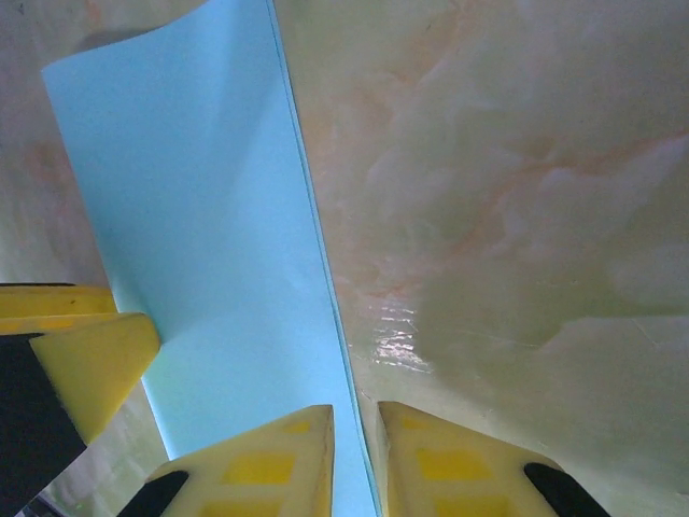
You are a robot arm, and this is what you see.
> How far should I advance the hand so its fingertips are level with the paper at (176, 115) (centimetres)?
6
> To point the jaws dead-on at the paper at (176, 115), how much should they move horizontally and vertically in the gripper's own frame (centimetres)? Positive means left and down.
5, -6
